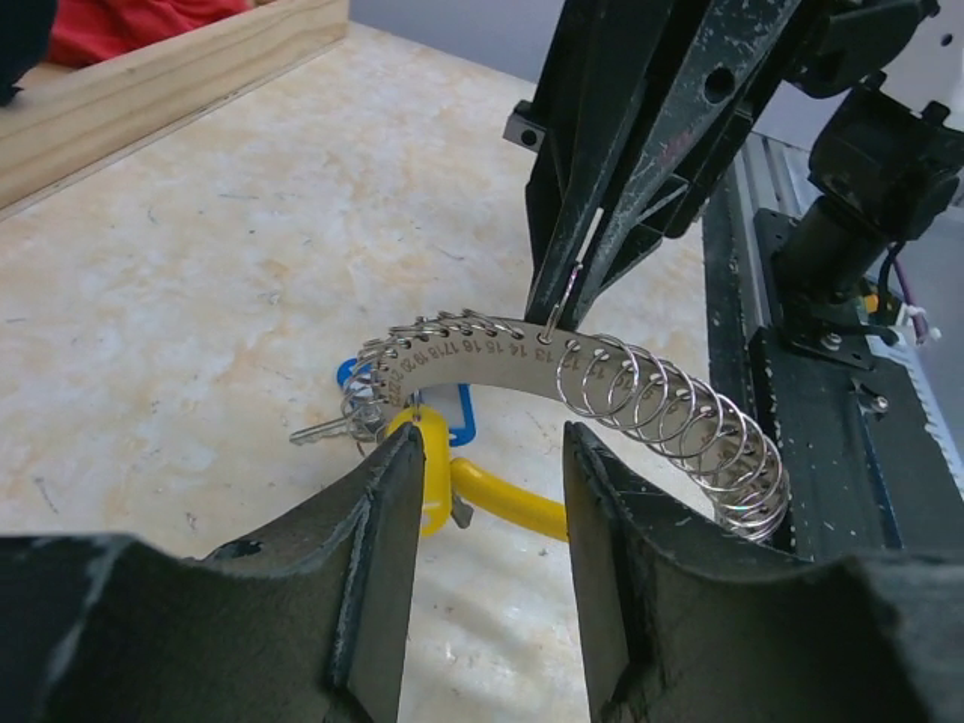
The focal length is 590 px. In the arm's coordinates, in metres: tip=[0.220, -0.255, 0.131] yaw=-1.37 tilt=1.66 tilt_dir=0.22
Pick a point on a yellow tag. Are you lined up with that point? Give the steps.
Yellow tag: pixel (437, 497)
Spot straight below the gripper: (440, 624)
Offset right in the image: about -0.011 m
Offset up in the image: about 0.006 m
Image right, in the arm's axes = (cos(yaw), sin(yaw)) = (cos(-1.37), sin(-1.37)) = (0.199, -0.980)
Image up, in the arm's axes = (-sin(yaw), cos(yaw)) = (0.980, 0.199)
Move = offset right * image right + offset up * image up = -0.011 * (0.199, -0.980) + 0.006 * (0.980, 0.199) = (0.004, 0.012) m
Target = tip + move = (0.220, -0.255) + (0.004, 0.012) = (0.224, -0.243) m
Distance to move = sqrt(0.004^2 + 0.012^2) = 0.013 m
Lined up (within 0.02 m)? 0.013 < 0.02, so yes
